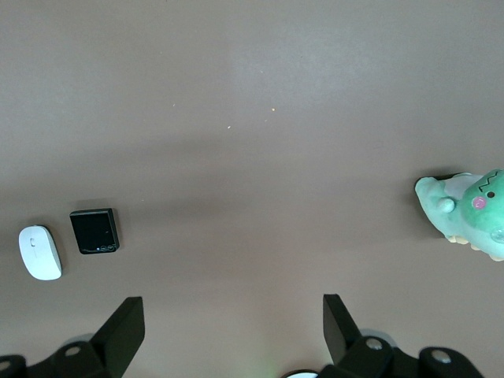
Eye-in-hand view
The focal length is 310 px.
What's the depth to the mouse at 39,252?
about 21.7 in
Determine whether the phone at 94,231 is narrower than 1 in.
no
teleop here, will the mouse at 39,252 fit between the pads at 5 in open?
yes
What's the z-distance of the phone at 94,231 from the camera?
about 21.7 in
